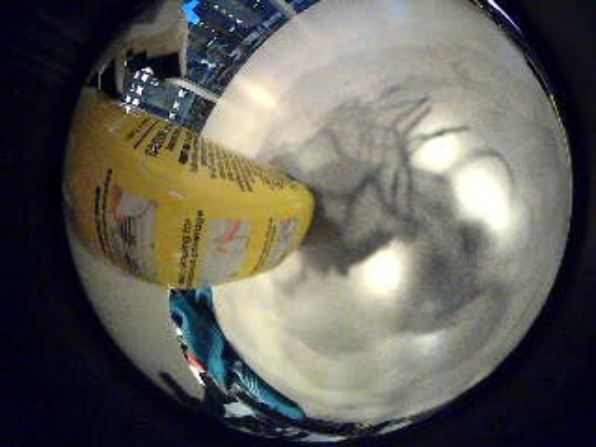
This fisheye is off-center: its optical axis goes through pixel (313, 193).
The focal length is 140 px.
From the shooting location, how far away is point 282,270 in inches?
4.12

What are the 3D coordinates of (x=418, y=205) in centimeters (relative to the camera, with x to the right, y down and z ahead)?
(5.5, 1.0, 6.6)

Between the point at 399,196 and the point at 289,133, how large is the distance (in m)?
0.113

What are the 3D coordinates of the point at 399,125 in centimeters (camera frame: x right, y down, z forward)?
(5.4, -4.0, 7.9)

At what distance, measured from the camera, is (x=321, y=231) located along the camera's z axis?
0.307 feet

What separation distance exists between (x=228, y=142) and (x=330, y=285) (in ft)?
0.906

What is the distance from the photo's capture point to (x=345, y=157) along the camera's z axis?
9.6cm

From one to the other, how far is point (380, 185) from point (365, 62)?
4.89 inches

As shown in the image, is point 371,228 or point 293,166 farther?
point 293,166

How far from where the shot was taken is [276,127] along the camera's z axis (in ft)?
0.489

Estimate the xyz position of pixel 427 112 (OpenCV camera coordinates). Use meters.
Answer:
(0.073, -0.049, 0.069)

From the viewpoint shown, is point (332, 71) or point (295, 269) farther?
point (332, 71)

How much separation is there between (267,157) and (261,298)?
149mm

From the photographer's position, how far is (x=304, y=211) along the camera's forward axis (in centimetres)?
8.9

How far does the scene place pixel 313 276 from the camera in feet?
0.291

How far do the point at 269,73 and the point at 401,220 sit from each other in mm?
310

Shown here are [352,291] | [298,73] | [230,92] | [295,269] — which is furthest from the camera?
[230,92]

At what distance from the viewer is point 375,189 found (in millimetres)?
80

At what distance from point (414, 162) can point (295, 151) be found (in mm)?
94

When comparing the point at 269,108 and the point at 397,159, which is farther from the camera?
the point at 269,108

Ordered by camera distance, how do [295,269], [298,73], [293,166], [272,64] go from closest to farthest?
1. [295,269]
2. [293,166]
3. [298,73]
4. [272,64]

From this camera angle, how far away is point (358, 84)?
0.102 meters

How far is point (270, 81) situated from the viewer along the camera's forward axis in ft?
0.645
